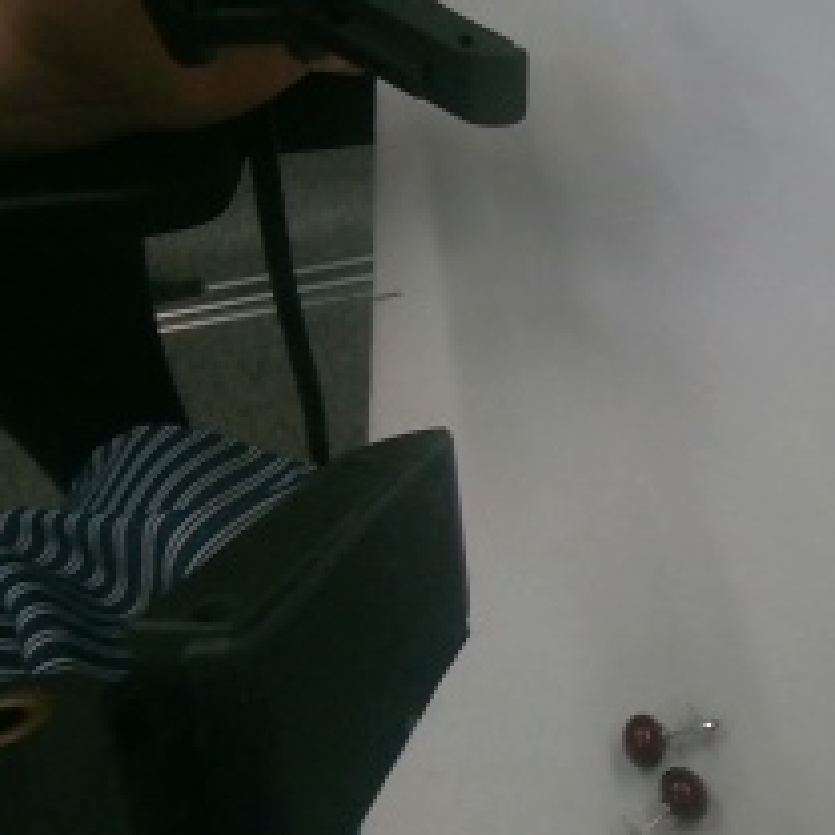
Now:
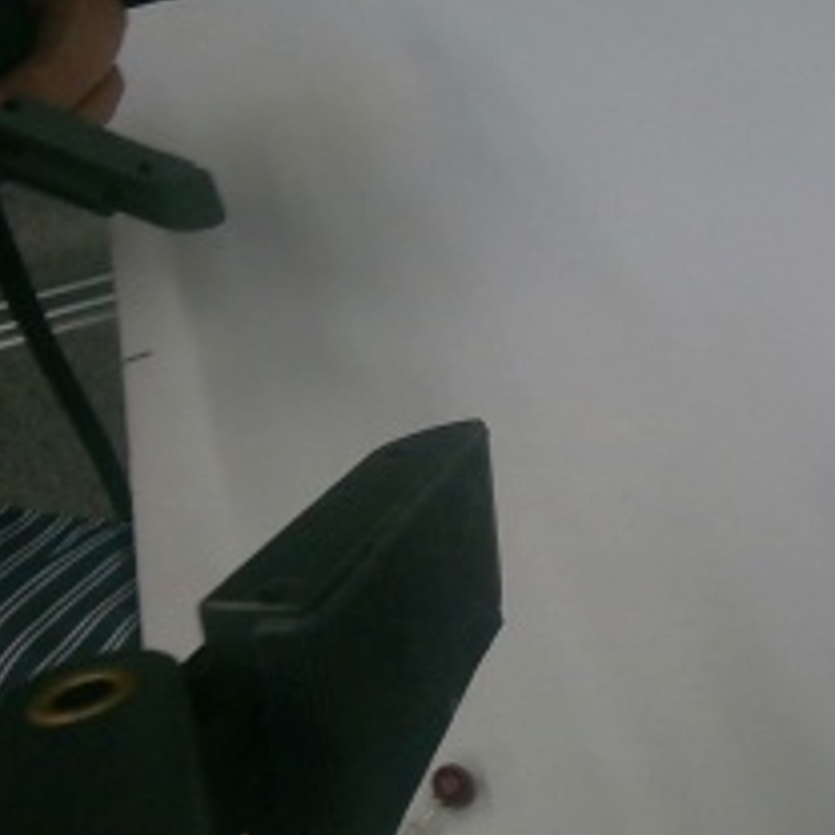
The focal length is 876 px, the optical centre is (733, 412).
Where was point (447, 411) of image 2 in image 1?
[695, 382]
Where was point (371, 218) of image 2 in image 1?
[626, 186]
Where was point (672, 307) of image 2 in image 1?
out of view
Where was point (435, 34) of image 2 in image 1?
[699, 22]
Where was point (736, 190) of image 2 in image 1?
out of view
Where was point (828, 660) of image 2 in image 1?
out of view
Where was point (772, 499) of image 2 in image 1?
out of view
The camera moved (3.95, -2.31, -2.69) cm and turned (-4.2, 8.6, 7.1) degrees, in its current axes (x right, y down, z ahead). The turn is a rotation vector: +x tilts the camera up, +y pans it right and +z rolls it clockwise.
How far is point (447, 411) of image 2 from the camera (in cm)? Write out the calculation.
Same point in image 1: (695, 382)
Lens distortion: small
With the camera's turn undone = (695, 382) rotated by (4.2, -8.6, -7.1) degrees = (554, 330)
Disparity in x = 554 − 447 = 107 px
Pixels from centre = 554 − 733 = -179 px
Depth = (focal length × move right − pixels from centre × move ahead) / disparity = (876 × 3.95 − (-179) × (-2.69)) / 107 = (3460.2 − 481.51) / 107 = 2978.69 / 107 = 27.8 cm
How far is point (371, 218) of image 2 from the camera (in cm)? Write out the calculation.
Same point in image 1: (626, 186)
Lens distortion: small
With the camera's turn undone = (626, 186) rotated by (4.2, -8.6, -7.1) degrees = (452, 132)
Disparity in y = 132 − 218 = -86 px
Pixels from centre = 132 − 412 = -280 px
Depth = (focal length × move down − pixels from centre × move ahead) / disparity = (876 × (-2.31) − (-280) × (-2.69)) / (-86) = (-2023.56 − 753.2) / (-86) = -2776.76 / (-86) = 32.3 cm
